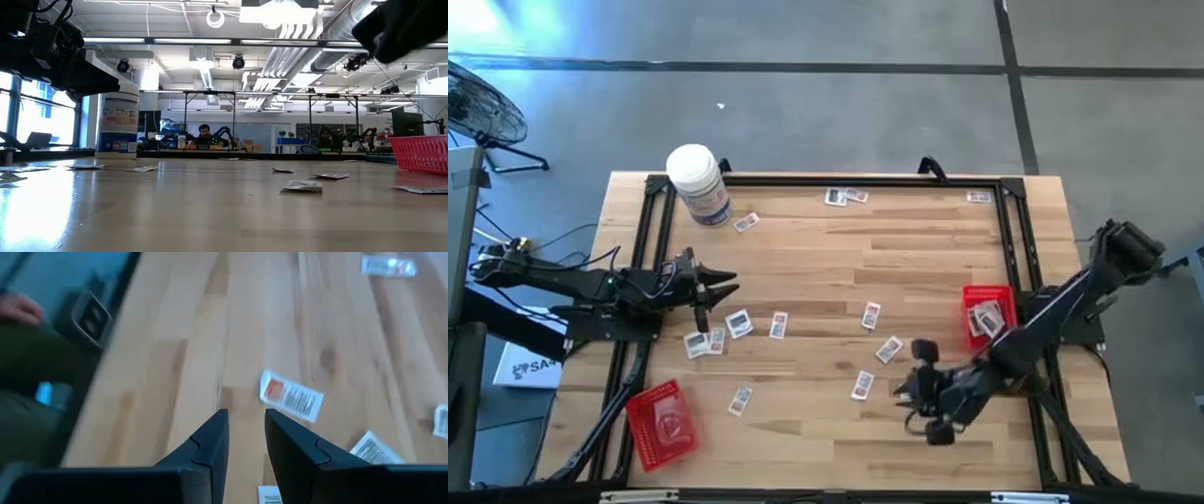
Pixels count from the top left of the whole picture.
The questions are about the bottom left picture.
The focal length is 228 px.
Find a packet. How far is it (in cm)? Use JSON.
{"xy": [290, 397], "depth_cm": 23.2}
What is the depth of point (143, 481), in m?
0.035
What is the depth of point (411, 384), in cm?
22.9
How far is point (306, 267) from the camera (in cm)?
30.6
